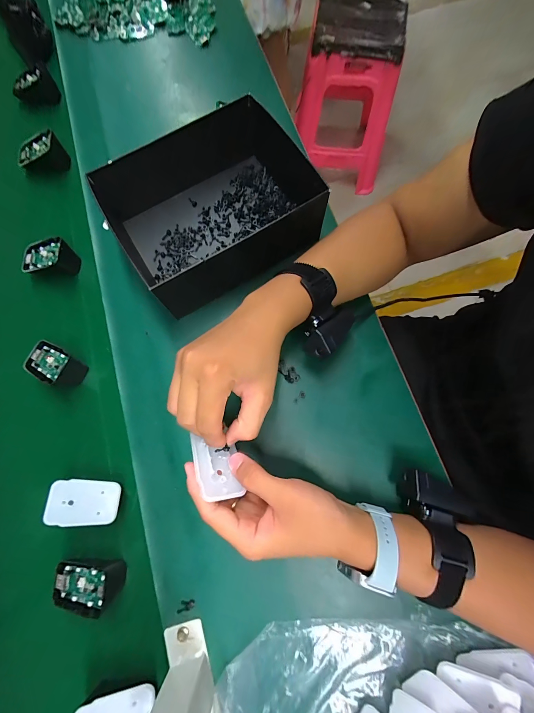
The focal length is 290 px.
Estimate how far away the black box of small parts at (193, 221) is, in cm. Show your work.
Edges: (126, 254), (304, 155)
Real size ≈ 26.8 cm
Apparent size = √((304 − 126)² + (254 − 155)²) = 204 px
Depth = focal length × real size ÷ apparent size = 290 × 26.8 ÷ 204 = 38.1 cm
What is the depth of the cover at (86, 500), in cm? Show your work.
Edges: (45, 504), (119, 504)
Real size ≈ 8.0 cm
Apparent size = 119 − 45 = 74 px
Depth = focal length × real size ÷ apparent size = 290 × 8.0 ÷ 74 = 31.4 cm
